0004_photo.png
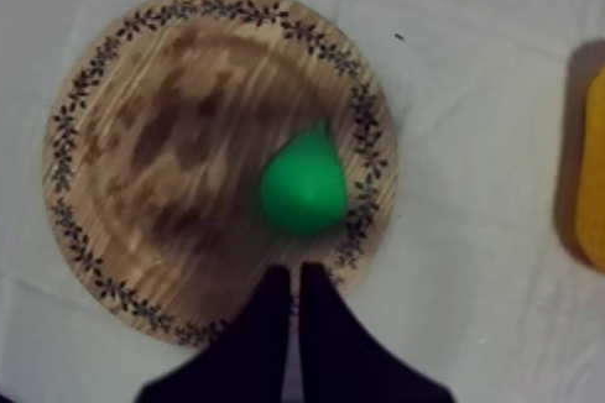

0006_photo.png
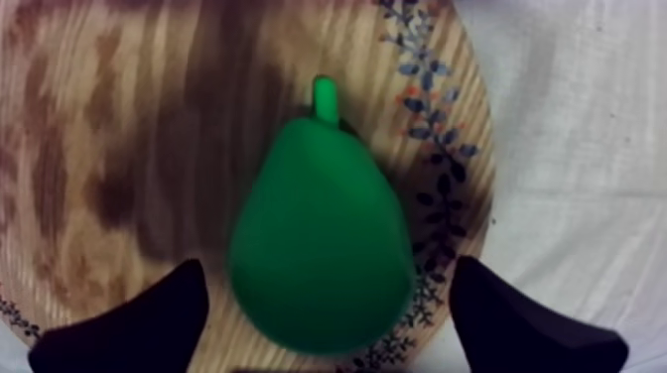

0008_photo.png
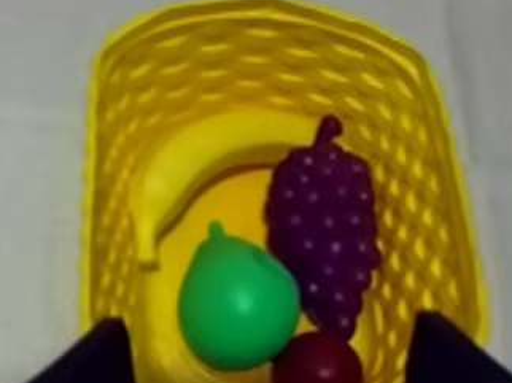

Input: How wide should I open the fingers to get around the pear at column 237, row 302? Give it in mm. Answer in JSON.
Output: {"estimate_mm": 61}
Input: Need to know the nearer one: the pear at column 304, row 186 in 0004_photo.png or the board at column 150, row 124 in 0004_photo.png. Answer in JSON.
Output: {"estimate": "pear"}
